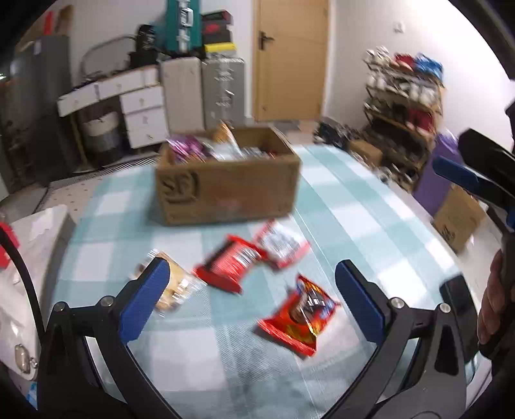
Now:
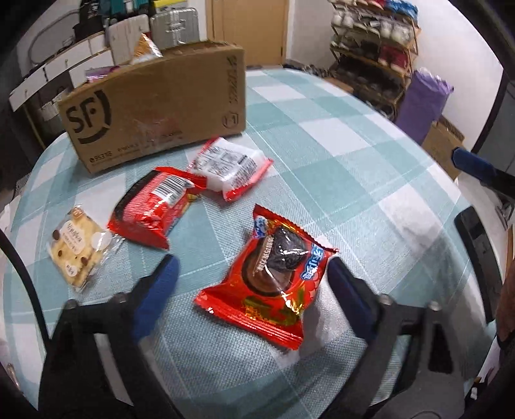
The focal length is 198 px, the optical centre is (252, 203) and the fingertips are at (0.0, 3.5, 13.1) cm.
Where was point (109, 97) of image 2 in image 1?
[201, 179]
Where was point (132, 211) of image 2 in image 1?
[219, 267]
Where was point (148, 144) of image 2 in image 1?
[221, 215]
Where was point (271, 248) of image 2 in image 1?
[305, 299]
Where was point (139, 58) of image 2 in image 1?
[220, 145]
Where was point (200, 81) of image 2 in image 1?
[269, 181]
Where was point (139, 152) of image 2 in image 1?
[213, 219]
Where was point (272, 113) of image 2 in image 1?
[312, 197]
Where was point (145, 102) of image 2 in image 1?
[226, 188]
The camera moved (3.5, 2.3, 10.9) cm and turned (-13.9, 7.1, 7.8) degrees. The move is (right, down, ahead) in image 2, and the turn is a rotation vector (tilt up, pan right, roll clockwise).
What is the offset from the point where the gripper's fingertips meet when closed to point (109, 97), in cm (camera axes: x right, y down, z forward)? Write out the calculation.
In image 1: (201, 179)
Lens distortion: too large to triangulate
Depth by eye ≈ 14.5 cm
Right of the camera ≈ -15.0 cm
Down from the camera ≈ -11.1 cm
Offset = (right, down, depth) − fingertips = (-15.0, -11.1, 14.5) − (0.0, 3.5, 13.1) = (-15.0, -14.6, 1.4) cm
Between the fingers? no
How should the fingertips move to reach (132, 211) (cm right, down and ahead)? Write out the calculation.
In image 1: (219, 267)
Lens distortion: too large to triangulate
Depth by eye ≈ 14.2 cm
Right of the camera ≈ -9.9 cm
Down from the camera ≈ 0.7 cm
Offset = (right, down, depth) − fingertips = (-9.9, 0.7, 14.2) − (0.0, 3.5, 13.1) = (-9.9, -2.8, 1.1) cm
Between the fingers? no
